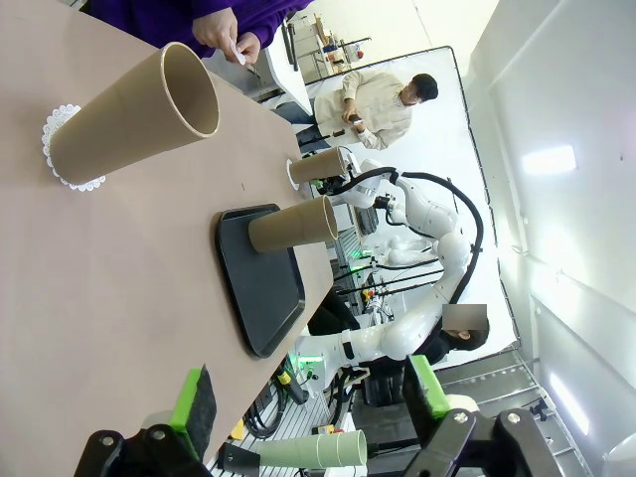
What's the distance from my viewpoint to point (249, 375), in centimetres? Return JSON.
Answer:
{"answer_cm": 56}
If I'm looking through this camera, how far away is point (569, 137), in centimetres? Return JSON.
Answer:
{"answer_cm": 231}
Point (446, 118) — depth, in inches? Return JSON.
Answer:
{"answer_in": 127}
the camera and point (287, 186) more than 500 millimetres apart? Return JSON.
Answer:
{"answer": true}
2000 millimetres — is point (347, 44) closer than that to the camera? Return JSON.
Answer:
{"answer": false}
